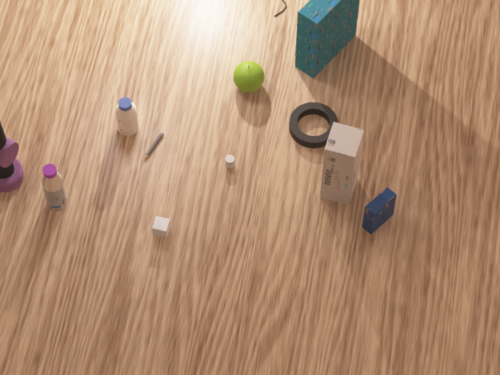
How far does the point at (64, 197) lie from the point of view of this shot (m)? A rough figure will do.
3.1 metres
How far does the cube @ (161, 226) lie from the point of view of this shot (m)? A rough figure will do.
3.1 metres
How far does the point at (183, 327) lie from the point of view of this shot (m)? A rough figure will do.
3.0 metres
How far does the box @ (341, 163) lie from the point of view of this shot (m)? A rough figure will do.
3.0 metres
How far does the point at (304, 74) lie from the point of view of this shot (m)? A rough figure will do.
3.3 metres
